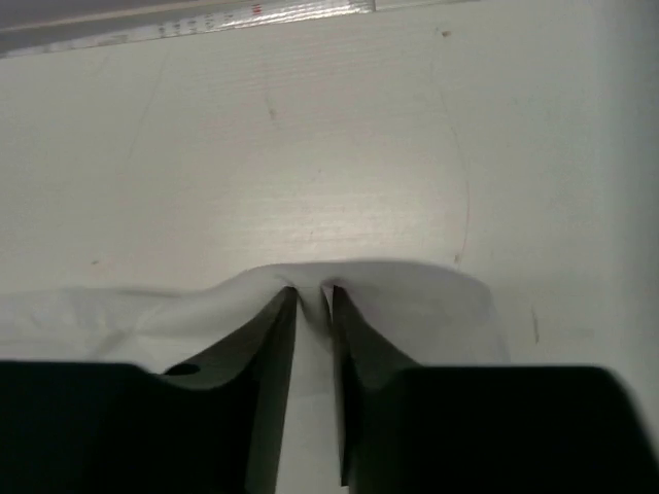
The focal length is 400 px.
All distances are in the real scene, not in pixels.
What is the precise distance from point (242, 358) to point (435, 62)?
0.883ft

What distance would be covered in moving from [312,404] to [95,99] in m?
0.285

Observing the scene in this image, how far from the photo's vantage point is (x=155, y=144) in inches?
11.94

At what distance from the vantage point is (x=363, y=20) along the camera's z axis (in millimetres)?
289

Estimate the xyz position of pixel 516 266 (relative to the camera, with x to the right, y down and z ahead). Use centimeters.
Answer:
(12.5, 0.9, 27.0)

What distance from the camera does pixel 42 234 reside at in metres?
0.311

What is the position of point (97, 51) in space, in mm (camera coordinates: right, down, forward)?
(-182, -158, 313)

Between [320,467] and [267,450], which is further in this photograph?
[320,467]

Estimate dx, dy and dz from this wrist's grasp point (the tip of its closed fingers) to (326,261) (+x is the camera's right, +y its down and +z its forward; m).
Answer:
(0.004, -0.010, 0.135)

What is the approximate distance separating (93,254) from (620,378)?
381 millimetres

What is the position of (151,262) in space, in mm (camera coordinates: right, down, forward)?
(-133, 7, 299)

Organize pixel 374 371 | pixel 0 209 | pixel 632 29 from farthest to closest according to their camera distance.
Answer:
pixel 0 209
pixel 632 29
pixel 374 371

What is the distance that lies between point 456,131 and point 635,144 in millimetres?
116

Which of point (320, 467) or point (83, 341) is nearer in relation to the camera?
point (320, 467)

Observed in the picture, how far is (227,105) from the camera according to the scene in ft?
0.978

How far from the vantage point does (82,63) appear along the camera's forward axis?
314mm

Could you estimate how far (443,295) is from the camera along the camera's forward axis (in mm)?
274

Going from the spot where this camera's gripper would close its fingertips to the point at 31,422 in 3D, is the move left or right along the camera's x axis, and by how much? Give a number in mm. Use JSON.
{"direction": "left", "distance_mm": 17}

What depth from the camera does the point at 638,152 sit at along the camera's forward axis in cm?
26.3

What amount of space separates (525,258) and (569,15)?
0.554 ft

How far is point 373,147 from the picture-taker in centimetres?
28.4

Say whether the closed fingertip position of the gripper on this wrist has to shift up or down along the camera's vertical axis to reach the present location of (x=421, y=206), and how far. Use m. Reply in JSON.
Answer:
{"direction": "up", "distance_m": 0.049}

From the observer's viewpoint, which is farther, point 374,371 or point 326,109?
point 326,109

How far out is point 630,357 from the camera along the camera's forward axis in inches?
10.20

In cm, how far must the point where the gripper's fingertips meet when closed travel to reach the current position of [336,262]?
13.5

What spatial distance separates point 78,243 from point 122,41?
0.531 feet

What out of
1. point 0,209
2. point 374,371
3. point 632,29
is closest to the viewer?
point 374,371
